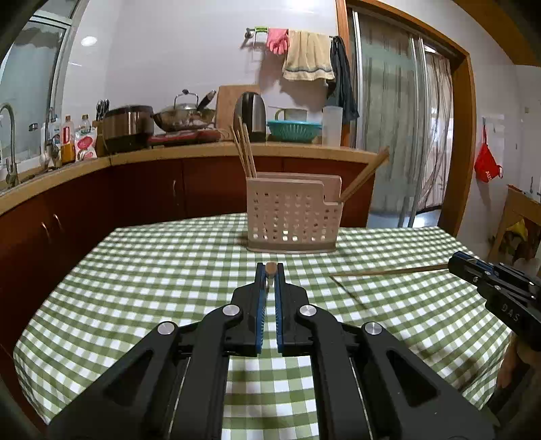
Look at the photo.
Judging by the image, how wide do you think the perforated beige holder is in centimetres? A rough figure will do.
18 cm
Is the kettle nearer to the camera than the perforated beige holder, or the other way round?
The perforated beige holder
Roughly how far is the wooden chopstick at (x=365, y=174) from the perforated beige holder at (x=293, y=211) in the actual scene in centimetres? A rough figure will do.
14 cm
